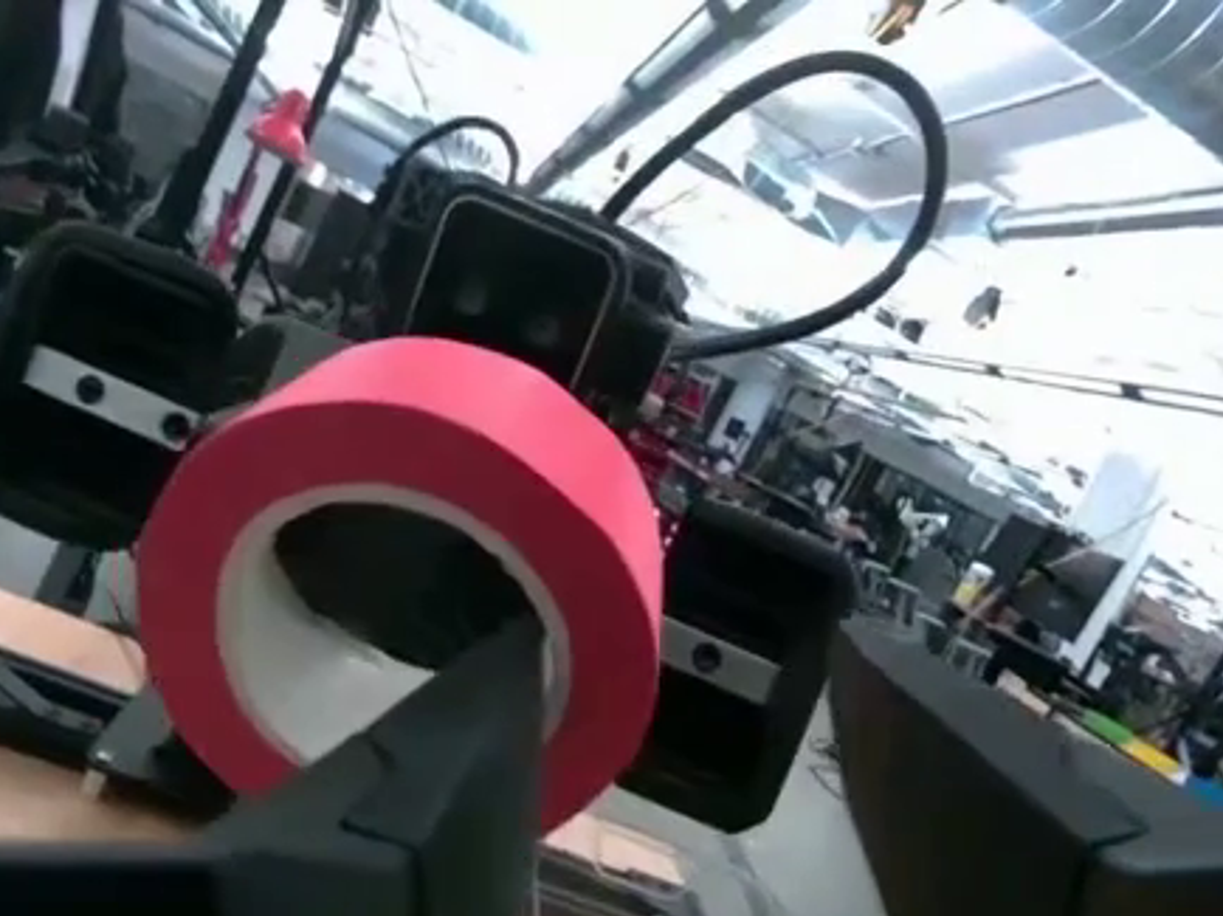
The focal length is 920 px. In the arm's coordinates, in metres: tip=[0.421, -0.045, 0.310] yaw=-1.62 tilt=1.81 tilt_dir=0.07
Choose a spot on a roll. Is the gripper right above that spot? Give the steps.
Roll: pixel (610, 621)
Going straight down, the gripper lands at: (668, 718)
Error right in the image ≈ -0.012 m
Error up in the image ≈ -0.003 m
Image right, in the arm's axes = (cos(yaw), sin(yaw)) = (cos(-1.62), sin(-1.62)) = (-0.049, -0.999)
Image up, in the arm's axes = (-sin(yaw), cos(yaw)) = (0.999, -0.049)
Move = error right × image right + error up × image up = -0.012 × (-0.049, -0.999) + (-0.003) × (0.999, -0.049) = (-0.002, 0.012) m
New position = tip + move = (0.421, -0.045) + (-0.002, 0.012) = (0.419, -0.033) m
Distance to move = √((-0.002)² + 0.012²) = 0.012 m
Lined up (within 0.02 m)? 0.012 < 0.02, so yes
